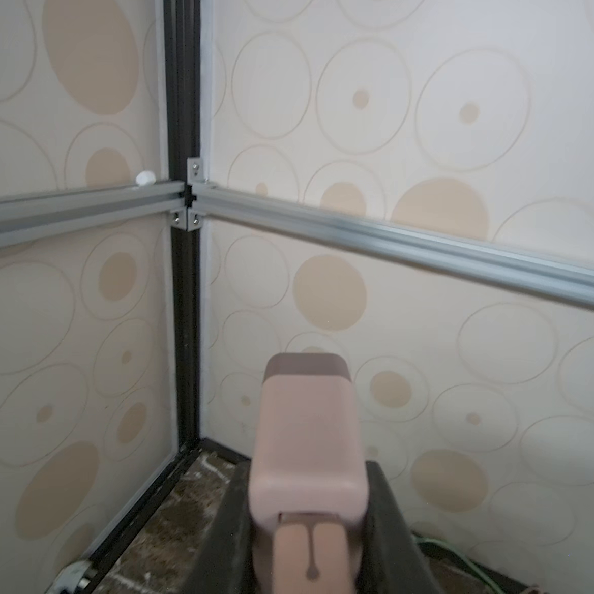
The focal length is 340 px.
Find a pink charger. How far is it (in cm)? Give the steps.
Position in the image: (309, 484)
Edge pixels: (250, 473), (365, 473)
Size in pixels = 365 − 250 = 115 px
Physical size ≈ 2.4 cm
Depth = focal length × physical size / size in pixels = 340 × 2.4 / 115 = 7.1 cm
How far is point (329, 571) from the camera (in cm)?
6.1
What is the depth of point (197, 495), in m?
0.531
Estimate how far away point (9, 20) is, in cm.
25.9
